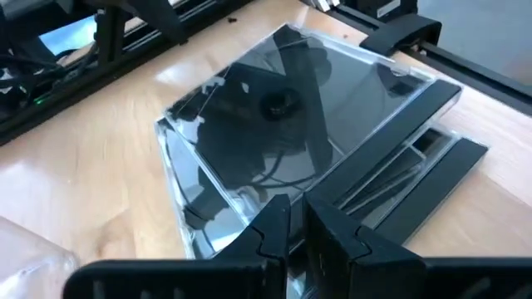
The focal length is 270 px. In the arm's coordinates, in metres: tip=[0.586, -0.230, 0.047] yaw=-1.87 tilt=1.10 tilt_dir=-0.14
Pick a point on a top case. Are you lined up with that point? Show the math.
Top case: pixel (307, 108)
Spot straight below the gripper: (313, 242)
Gap right in the image ≈ 0.009 m (measured in the arm's xy plane; from this camera angle, the point appears left of the landing spot)
Gap up in the image ≈ 0.081 m
Image right, in the arm's axes = (cos(yaw), sin(yaw)) = (cos(-1.87), sin(-1.87)) = (-0.295, -0.956)
Image up, in the arm's axes = (-sin(yaw), cos(yaw)) = (0.956, -0.295)
Move = gap right × image right + gap up × image up = 0.009 × (-0.295, -0.956) + 0.081 × (0.956, -0.295) = (0.075, -0.032) m
Target = tip + move = (0.586, -0.230) + (0.075, -0.032) = (0.661, -0.262) m
Length of the move = √(0.075² + (-0.032)²) = 0.082 m
Lined up (within 0.02 m)? 0.082 ≥ 0.02, so no
